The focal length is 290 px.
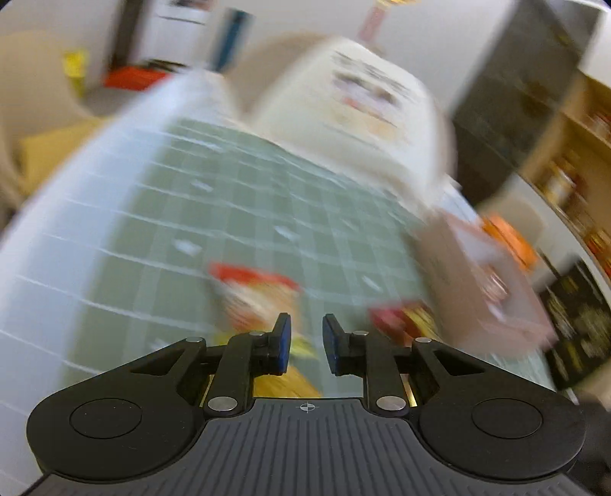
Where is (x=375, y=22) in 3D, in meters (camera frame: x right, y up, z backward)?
(0.418, 1.394, -1.279)

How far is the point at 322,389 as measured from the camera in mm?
184

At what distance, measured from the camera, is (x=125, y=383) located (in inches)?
2.37

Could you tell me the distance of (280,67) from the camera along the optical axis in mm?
467

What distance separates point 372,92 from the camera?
1.464ft

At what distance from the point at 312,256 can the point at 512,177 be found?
4.757 ft

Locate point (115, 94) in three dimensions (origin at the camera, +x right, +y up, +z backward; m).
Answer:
(-1.741, 1.432, -1.863)

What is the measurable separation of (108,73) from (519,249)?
3442 millimetres

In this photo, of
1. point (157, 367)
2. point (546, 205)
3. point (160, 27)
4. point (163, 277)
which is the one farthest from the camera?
point (160, 27)

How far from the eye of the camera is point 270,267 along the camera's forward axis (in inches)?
9.73

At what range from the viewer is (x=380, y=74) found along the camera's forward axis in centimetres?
44.8

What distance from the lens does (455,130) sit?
1.62m

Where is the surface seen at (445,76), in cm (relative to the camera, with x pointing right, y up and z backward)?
(95.7, 120.7, -152.7)

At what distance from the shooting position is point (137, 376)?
0.06 meters

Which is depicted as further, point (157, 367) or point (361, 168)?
point (361, 168)

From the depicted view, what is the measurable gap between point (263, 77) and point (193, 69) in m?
0.31

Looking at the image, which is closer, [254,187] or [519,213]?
[254,187]

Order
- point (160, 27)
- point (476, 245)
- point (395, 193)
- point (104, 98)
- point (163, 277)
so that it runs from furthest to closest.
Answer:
point (160, 27) > point (104, 98) > point (395, 193) > point (476, 245) > point (163, 277)

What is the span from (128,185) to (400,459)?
0.30 meters

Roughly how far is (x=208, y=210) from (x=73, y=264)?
139 millimetres

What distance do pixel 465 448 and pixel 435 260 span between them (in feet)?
1.09

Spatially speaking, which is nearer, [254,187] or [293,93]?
[254,187]

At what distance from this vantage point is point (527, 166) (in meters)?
1.09
